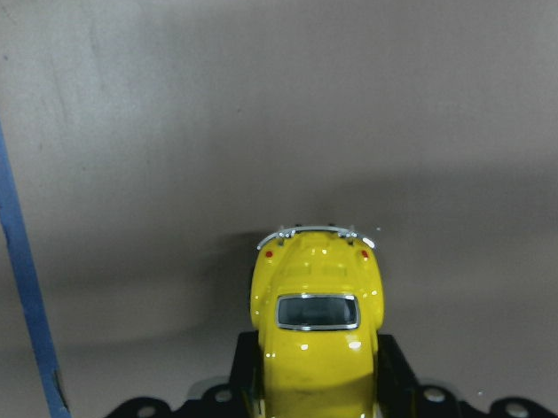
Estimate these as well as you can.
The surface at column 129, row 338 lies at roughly 18.5 centimeters from the camera.
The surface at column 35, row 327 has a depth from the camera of 18.6 centimeters.
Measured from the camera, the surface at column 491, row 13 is 15.1 centimeters away.
